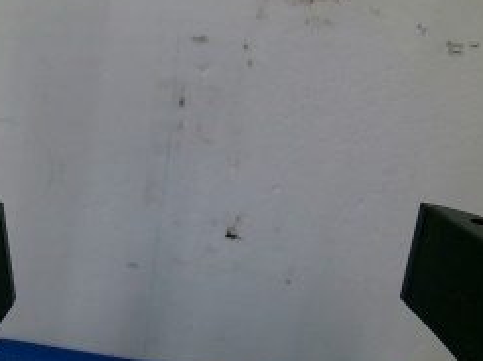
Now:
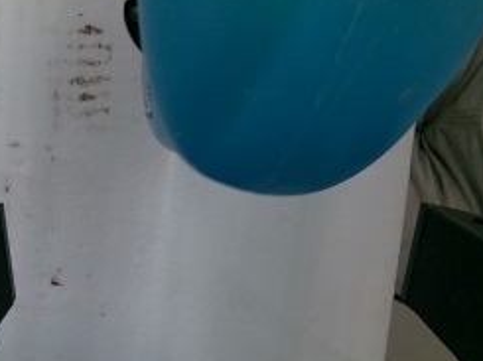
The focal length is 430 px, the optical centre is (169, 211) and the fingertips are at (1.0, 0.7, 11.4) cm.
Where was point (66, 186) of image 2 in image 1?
[263, 104]
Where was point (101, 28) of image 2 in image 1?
out of view
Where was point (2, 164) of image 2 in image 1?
[180, 66]
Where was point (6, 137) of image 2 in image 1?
[190, 27]
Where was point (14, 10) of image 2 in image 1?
out of view
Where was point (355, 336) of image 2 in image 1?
out of view
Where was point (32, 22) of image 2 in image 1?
out of view
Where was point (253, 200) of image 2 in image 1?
out of view
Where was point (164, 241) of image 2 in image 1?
[387, 191]
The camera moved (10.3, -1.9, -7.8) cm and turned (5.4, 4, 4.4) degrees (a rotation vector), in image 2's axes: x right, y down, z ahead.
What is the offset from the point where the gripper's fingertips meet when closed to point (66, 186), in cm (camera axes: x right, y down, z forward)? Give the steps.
Same point in image 1: (263, 104)
Lens distortion: small
With the camera's turn undone = (263, 104) rotated by (-5.4, -4, -4.4) degrees = (224, 142)
Shift in x = 224 − 66 = 158 px
Pixels from centre = 224 − 169 = 55 px
Depth = (focal length × move right − pixels from centre × move ahead) / shift = (430 × 10.3 − 55 × (-7.8)) / 158 = (4429 − (-429)) / 158 = 4858 / 158 = 30.7 cm
Right of the camera = (x − centre x) × depth / focal length = (66 − 169) × 30.7 / 430 = -7.4 cm
Down from the camera = (y − centre y) × depth / focal length = (186 − 211) × 30.7 / 430 = -1.8 cm
Offset = (right, down, depth) − fingertips = (-7.4, -1.8, 30.7) − (1.0, 0.7, 11.4) = (-8.4, -2.5, 19.3) cm
Would the fingertips close on that exact spot? no
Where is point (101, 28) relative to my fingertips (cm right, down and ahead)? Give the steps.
Same point in image 1: out of view, so can't triangulate
Estimated depth ≈ 29.3 cm
Right of the camera = (x − centre x) × depth / focal length = (101 − 169) × 29.3 / 430 = -4.6 cm
Down from the camera = (y − centre y) × depth / focal length = (28 − 211) × 29.3 / 430 = -12.5 cm
Offset = (right, down, depth) − fingertips = (-4.6, -12.5, 29.3) − (1.0, 0.7, 11.4) = (-5.6, -13.2, 17.9) cm
Would the fingertips close on that exact spot? no
